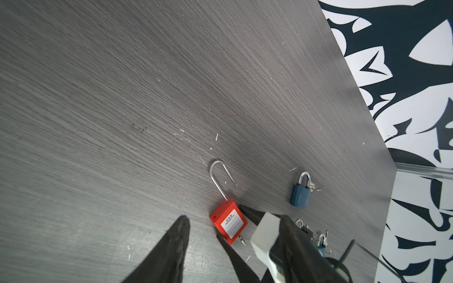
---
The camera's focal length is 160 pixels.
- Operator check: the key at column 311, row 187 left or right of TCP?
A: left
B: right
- B
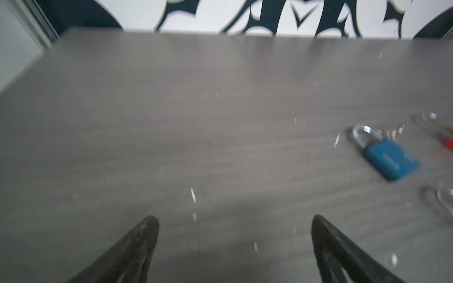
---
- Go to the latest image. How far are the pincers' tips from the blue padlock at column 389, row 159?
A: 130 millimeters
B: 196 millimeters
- B
